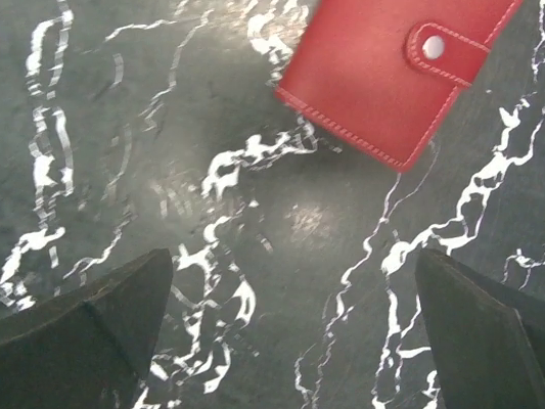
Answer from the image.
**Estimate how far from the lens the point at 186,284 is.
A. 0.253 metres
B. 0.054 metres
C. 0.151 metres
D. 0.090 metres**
A

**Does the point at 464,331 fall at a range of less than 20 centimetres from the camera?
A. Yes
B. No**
A

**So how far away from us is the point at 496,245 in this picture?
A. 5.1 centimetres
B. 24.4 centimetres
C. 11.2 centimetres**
B

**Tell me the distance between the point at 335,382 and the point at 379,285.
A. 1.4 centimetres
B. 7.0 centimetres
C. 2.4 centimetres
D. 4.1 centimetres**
B

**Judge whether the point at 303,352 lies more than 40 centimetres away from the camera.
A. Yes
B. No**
B

